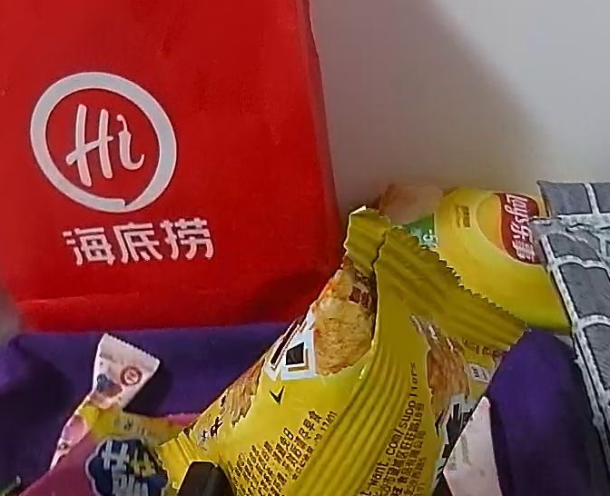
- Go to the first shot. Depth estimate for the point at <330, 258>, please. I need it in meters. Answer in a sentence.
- It's 0.319 meters away.
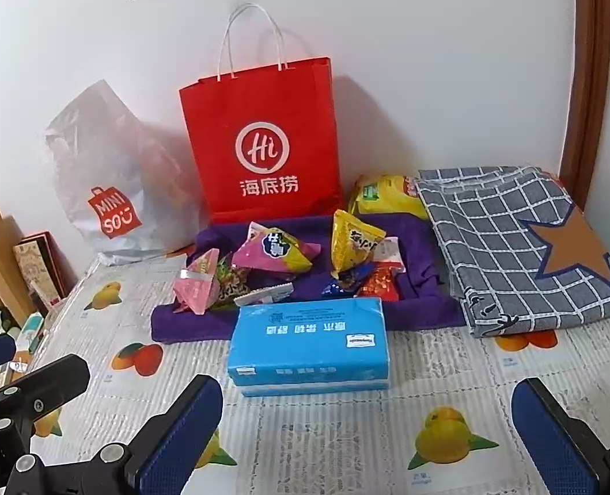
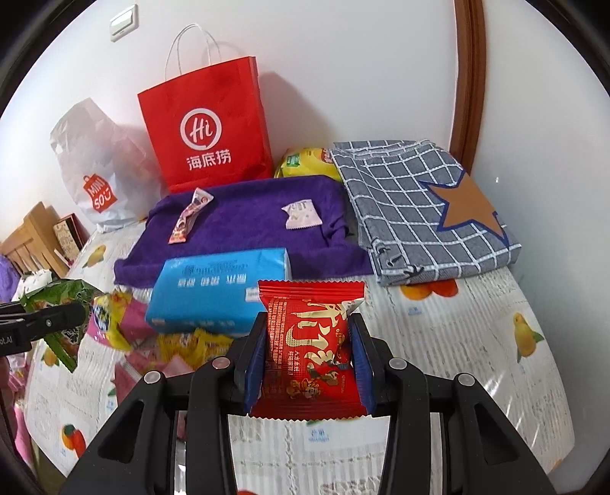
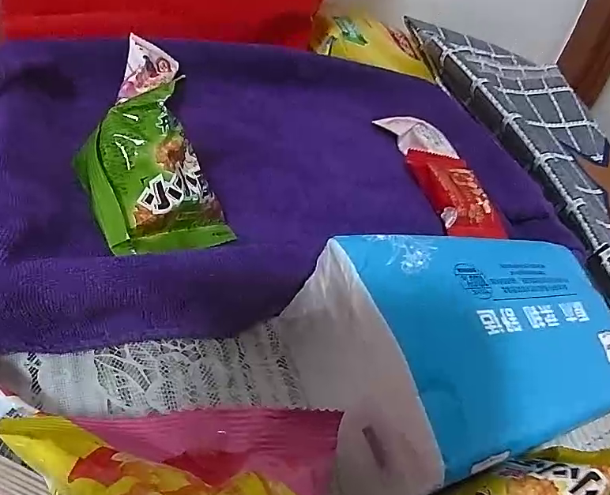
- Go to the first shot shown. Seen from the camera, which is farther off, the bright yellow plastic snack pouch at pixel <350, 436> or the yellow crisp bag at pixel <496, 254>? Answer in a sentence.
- The yellow crisp bag is more distant.
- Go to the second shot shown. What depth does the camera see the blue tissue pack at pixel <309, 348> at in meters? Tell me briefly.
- Around 0.320 meters.
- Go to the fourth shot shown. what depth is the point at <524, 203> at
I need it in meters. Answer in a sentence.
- The point at <524, 203> sits about 0.322 meters away.
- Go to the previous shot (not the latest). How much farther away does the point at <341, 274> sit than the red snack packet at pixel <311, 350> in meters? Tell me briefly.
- 0.192 meters more distance.
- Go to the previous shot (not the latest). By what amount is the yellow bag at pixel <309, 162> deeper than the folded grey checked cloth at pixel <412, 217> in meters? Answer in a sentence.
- It's 0.115 meters farther away.
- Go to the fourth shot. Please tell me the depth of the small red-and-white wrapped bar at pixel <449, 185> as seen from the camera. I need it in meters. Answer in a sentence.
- I'd estimate 0.302 meters.
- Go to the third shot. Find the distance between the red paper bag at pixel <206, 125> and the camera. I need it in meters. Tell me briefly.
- About 0.343 meters.
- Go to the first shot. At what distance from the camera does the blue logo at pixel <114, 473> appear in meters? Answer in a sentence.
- It's about 0.219 meters away.
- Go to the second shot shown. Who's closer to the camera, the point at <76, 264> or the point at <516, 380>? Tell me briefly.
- Closer: the point at <516, 380>
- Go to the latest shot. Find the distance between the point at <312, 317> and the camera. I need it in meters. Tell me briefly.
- Looks like 0.177 meters.
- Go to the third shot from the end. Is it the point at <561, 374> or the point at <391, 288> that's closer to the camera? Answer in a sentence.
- It's the point at <561, 374>.
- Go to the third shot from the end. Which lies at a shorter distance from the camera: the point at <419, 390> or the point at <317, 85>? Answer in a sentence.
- It looks like the point at <419, 390> is nearer.
